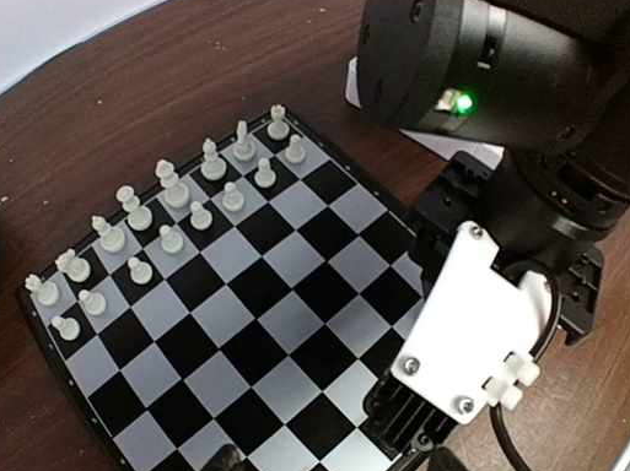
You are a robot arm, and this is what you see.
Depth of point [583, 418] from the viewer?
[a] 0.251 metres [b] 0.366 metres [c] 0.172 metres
a
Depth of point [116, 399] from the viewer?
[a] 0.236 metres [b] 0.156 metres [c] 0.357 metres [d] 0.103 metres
a
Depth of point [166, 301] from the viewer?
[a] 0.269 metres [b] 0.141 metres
a
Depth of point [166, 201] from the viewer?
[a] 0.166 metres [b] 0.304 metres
b
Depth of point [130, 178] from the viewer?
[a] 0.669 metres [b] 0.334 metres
b
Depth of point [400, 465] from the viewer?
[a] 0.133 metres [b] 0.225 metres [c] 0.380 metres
b
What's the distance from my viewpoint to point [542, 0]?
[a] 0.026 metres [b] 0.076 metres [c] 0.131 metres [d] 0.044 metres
b
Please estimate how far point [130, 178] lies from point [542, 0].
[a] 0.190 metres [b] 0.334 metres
b
